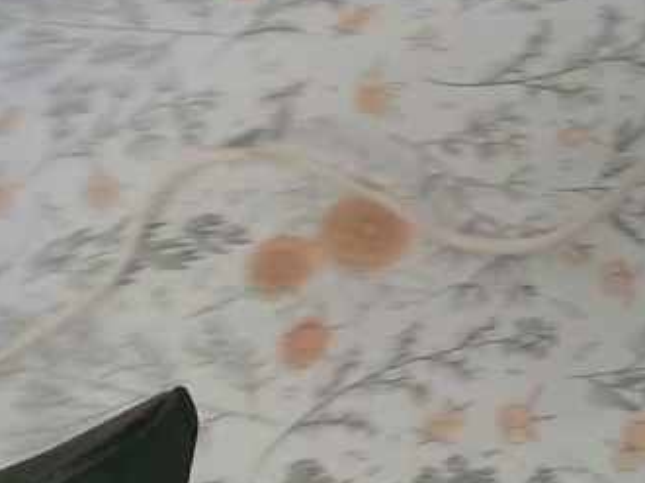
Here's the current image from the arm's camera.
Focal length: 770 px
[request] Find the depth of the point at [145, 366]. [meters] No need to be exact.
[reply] Along the camera's viewing axis, the point at [145, 366] is 0.34 meters out.
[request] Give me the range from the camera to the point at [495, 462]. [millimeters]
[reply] In camera coordinates, the point at [495, 462] has a depth of 276 millimeters.
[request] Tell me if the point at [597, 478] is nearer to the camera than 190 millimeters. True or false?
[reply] false
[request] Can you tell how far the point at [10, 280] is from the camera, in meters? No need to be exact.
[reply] From the viewpoint of this photo, the point at [10, 280] is 0.38 meters away.
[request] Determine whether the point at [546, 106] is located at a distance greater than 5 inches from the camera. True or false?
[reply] true
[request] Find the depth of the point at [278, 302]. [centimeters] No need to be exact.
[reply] The point at [278, 302] appears at a camera distance of 33 centimeters.
